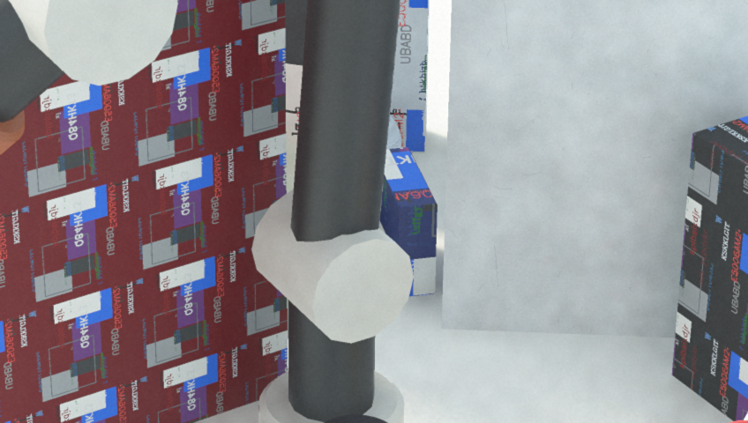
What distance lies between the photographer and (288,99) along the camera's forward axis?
5.292 ft

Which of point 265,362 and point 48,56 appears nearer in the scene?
point 48,56

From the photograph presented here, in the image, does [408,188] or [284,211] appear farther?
[408,188]

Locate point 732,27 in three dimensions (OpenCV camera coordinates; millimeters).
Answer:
(218, -112, 1482)

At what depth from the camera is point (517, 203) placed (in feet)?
5.086

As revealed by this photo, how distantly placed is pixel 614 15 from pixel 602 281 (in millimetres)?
190

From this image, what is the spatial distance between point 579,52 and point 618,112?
48 mm

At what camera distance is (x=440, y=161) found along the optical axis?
179.9 centimetres

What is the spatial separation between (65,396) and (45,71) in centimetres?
35.2

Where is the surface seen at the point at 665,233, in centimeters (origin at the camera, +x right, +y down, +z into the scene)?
(18.6, 1.4, 155.6)

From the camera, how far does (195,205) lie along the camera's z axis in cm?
142.9

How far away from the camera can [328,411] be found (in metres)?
1.440

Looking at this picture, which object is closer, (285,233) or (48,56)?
(48,56)

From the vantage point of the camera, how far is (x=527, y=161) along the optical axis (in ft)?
5.036

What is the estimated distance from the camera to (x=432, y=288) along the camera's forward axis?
5.363ft

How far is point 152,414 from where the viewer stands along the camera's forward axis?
58.30 inches

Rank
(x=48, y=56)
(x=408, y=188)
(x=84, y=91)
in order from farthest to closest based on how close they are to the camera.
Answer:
(x=408, y=188), (x=84, y=91), (x=48, y=56)

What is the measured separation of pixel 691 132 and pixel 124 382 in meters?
0.383

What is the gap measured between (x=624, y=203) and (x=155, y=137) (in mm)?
325

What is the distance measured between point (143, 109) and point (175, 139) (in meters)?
0.032

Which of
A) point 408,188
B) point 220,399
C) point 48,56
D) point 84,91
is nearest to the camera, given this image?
point 48,56

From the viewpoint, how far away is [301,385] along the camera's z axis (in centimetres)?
144.0

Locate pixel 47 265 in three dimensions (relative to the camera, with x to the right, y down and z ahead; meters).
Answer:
(-0.186, 0.031, 1.389)
